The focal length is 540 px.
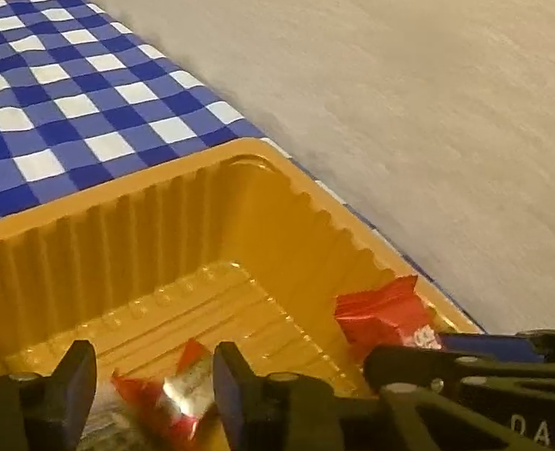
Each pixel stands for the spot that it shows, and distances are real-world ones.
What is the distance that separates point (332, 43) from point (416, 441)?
33.5cm

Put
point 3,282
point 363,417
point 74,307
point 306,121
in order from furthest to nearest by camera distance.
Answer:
point 306,121 → point 74,307 → point 3,282 → point 363,417

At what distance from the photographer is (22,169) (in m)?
0.33

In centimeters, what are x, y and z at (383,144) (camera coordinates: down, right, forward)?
(-5.5, 7.5, 37.0)

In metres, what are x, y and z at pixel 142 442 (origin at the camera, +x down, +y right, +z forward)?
(0.090, -0.053, 0.206)

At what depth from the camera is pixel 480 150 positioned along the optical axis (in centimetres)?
31.8

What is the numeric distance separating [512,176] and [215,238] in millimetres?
185

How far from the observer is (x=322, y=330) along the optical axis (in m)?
0.30

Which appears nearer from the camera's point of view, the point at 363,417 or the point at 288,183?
the point at 363,417

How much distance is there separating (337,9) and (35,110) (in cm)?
23.8

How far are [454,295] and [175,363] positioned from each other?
202 millimetres

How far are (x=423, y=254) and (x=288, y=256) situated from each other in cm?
11.9

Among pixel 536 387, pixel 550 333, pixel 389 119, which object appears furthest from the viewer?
pixel 389 119

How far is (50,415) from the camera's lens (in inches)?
3.46

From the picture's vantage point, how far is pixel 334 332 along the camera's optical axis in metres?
0.29

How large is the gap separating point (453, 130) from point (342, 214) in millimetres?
104

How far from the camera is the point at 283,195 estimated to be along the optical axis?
0.976ft

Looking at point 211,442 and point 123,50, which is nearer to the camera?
point 211,442

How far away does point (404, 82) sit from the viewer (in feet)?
1.12

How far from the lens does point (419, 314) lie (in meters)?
0.21

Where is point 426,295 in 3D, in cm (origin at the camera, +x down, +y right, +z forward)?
(3.4, 7.4, 25.9)

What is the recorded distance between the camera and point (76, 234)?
9.30 inches

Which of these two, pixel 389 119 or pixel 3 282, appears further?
pixel 389 119
